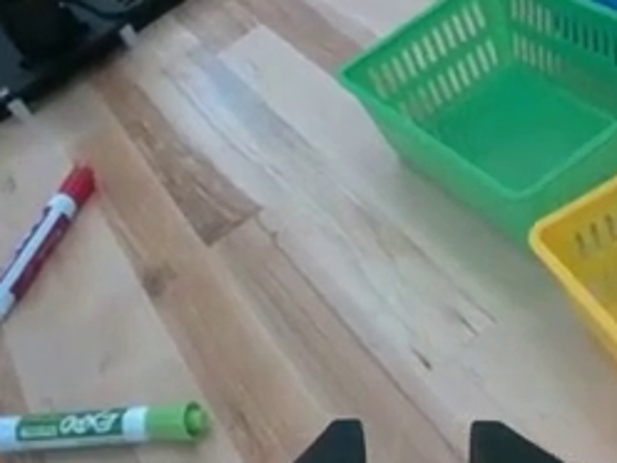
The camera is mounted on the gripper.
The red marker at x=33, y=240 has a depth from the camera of 20 inches.
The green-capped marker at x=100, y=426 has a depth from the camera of 15 inches.
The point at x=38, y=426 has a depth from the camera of 16 inches.
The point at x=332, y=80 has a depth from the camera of 21 inches.
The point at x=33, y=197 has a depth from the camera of 23 inches.
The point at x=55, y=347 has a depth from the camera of 18 inches.
